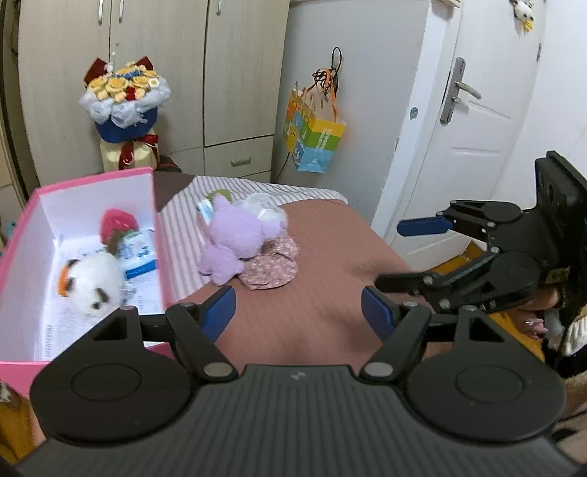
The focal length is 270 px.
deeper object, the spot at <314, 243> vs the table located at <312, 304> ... The spot at <314, 243>
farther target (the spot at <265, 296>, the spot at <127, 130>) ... The spot at <127, 130>
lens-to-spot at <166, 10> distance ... 62.8 centimetres
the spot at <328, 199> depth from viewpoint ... 57.2 centimetres
